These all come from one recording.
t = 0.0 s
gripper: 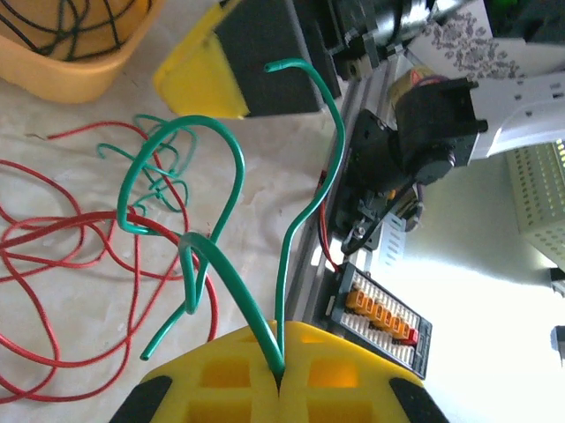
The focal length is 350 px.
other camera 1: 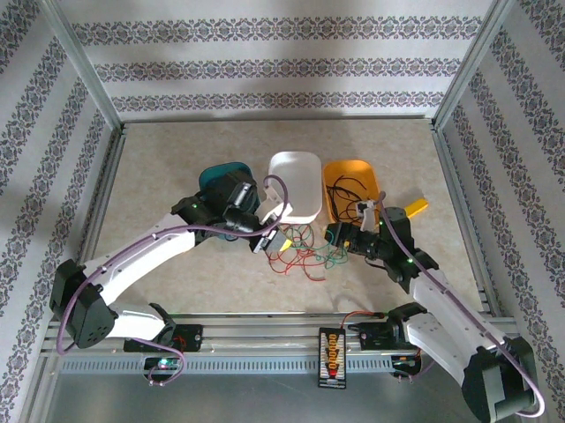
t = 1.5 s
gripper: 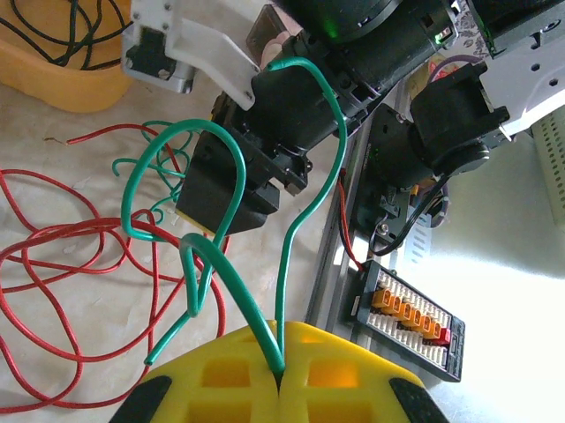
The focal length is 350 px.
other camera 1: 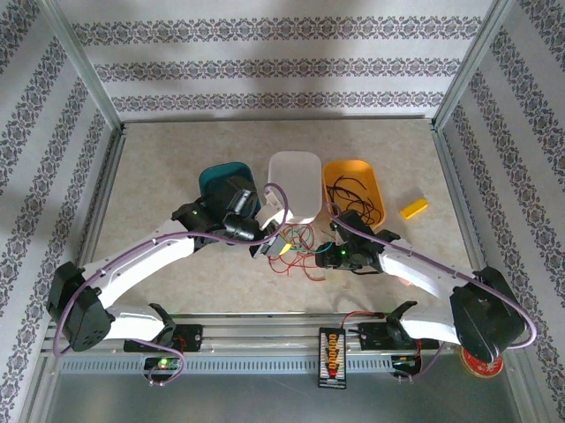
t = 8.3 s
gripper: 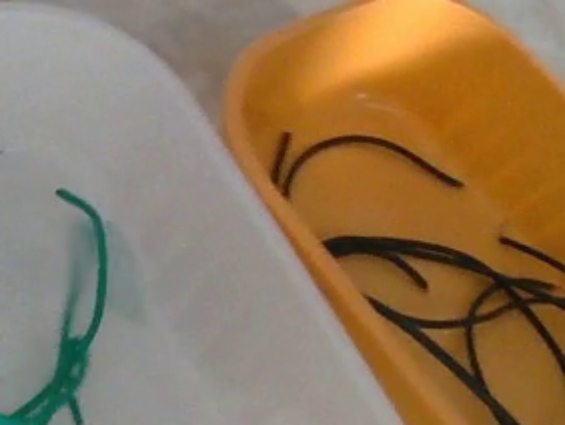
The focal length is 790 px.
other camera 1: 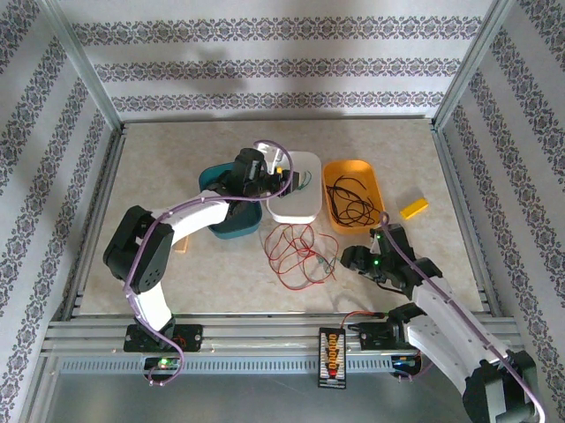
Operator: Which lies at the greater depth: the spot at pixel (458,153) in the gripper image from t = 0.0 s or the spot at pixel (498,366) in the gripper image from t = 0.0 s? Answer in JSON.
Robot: {"answer": "spot at pixel (498,366) in the gripper image from t = 0.0 s"}
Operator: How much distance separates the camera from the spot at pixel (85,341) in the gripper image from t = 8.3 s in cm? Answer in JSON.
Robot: {"answer_cm": 25.4}
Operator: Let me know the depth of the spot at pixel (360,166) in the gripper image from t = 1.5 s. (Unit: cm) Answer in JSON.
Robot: {"answer_cm": 41.1}
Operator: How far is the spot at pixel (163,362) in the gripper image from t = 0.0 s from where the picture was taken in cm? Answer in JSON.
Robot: {"answer_cm": 26.4}
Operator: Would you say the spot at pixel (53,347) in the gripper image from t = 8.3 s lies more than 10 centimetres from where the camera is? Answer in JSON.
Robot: {"answer": true}
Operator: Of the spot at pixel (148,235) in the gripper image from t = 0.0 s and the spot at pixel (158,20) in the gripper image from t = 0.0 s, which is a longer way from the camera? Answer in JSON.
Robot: {"answer": "spot at pixel (158,20) in the gripper image from t = 0.0 s"}
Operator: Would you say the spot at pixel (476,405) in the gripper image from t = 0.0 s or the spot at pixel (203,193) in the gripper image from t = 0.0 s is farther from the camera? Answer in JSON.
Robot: {"answer": "spot at pixel (476,405) in the gripper image from t = 0.0 s"}
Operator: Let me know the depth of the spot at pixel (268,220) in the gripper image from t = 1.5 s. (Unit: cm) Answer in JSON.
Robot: {"answer_cm": 33.6}
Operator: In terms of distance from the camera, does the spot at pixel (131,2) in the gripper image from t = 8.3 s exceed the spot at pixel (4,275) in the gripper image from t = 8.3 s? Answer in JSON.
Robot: {"answer": true}
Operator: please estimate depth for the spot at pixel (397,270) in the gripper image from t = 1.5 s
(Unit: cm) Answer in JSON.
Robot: {"answer_cm": 39.2}
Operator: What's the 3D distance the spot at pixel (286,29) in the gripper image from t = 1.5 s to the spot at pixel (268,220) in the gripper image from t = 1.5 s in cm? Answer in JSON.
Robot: {"answer_cm": 19.9}
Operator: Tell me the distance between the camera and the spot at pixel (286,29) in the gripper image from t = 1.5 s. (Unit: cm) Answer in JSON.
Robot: {"answer_cm": 35.7}
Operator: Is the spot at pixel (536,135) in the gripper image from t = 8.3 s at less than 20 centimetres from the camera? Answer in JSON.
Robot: {"answer": false}
